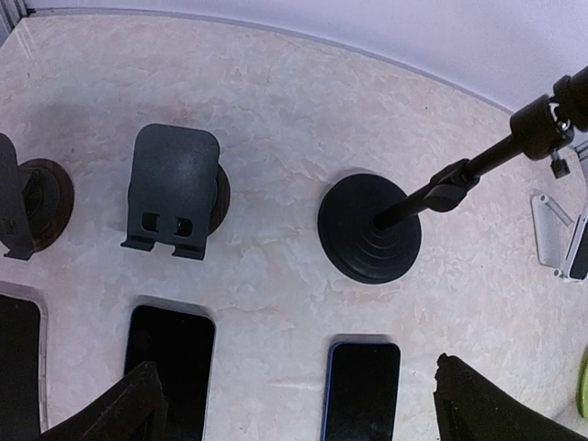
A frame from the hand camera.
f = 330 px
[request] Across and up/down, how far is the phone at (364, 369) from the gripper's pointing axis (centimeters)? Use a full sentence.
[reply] The alignment correction needed for the phone at (364, 369) in gripper coordinates is 6.2 centimeters right and 15.1 centimeters down.
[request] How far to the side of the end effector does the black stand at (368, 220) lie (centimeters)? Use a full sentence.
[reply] The sideways correction needed to align the end effector with the black stand at (368, 220) is 7.1 centimeters right.
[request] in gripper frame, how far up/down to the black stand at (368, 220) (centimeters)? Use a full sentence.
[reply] The gripper's vertical error to the black stand at (368, 220), expressed in its own frame, is 4.7 centimeters down.
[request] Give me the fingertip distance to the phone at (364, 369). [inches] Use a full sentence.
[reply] The straight-line distance between the gripper tips and the phone at (364, 369) is 8.0 inches.
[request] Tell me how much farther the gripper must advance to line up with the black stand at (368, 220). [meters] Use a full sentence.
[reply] The approach depth from the fingertips to the black stand at (368, 220) is about 0.214 meters.
